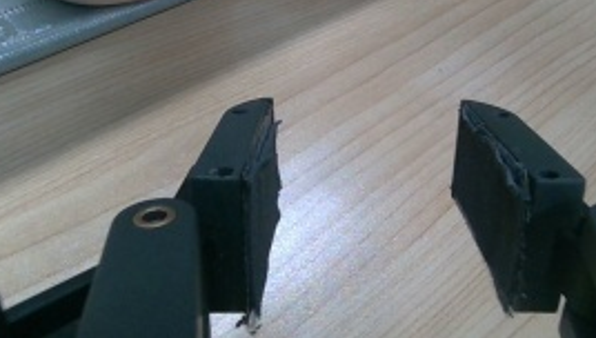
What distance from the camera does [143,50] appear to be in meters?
0.20

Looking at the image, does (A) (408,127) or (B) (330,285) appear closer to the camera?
(B) (330,285)

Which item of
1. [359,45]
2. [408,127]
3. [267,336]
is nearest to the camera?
[267,336]

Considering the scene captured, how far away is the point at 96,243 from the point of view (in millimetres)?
163

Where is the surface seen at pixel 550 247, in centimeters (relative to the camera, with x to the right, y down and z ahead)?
(4.2, 1.3, 7.7)

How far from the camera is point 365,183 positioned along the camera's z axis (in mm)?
184

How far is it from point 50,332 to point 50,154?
0.398 feet

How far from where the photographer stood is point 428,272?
16.9 cm

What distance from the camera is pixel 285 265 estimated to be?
16.5 cm

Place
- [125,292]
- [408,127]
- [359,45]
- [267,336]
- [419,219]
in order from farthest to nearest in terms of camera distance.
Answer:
[359,45] > [408,127] > [419,219] > [267,336] > [125,292]

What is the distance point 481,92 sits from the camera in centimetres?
21.4

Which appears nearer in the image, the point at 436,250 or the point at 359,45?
the point at 436,250

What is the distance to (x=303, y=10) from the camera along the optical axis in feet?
0.74

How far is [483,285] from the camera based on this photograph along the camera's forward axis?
0.17 m

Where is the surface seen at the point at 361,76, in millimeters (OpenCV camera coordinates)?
(28, -41, 211)

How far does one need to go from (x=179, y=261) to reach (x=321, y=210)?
111mm

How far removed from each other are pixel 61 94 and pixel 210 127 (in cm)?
5.8

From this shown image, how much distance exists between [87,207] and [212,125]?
0.05m

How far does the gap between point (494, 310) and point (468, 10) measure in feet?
0.51

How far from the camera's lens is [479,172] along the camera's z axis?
9.5cm

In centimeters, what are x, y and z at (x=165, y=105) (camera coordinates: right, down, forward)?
(-5.1, -2.5, 19.2)

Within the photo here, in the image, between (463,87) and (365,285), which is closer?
(365,285)

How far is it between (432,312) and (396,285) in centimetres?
1.5
